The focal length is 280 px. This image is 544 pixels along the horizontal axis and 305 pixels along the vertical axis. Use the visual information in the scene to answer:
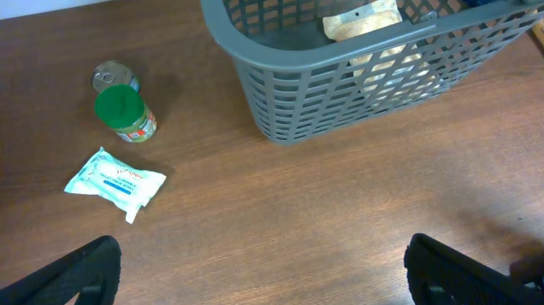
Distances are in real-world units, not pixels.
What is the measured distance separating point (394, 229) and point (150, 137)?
435mm

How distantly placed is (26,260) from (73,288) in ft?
1.567

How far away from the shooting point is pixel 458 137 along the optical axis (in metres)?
0.494

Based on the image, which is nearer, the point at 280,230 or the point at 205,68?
the point at 280,230

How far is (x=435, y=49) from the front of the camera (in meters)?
0.289

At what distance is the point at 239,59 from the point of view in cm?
21.6

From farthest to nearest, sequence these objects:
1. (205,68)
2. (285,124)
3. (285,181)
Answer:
(205,68) > (285,181) > (285,124)

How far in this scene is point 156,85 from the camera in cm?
52.9

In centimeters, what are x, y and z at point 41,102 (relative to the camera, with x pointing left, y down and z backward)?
(43.1, -9.4, -51.4)

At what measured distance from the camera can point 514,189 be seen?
459 millimetres

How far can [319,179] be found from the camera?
1.516 feet

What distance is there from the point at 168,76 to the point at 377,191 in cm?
43.7

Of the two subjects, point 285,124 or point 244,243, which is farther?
point 244,243

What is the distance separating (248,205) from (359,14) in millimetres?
407

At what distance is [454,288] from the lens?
2.81 inches

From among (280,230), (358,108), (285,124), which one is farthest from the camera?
(280,230)

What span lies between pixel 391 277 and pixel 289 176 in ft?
0.702

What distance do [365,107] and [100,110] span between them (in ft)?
1.294

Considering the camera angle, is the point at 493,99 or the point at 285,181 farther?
the point at 493,99

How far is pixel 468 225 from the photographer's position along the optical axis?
0.436m

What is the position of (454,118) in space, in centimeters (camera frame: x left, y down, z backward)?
(-33.7, -6.3, -50.8)

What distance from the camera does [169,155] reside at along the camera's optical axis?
475mm

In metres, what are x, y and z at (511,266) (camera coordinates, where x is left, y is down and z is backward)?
(-0.360, 0.173, -0.413)
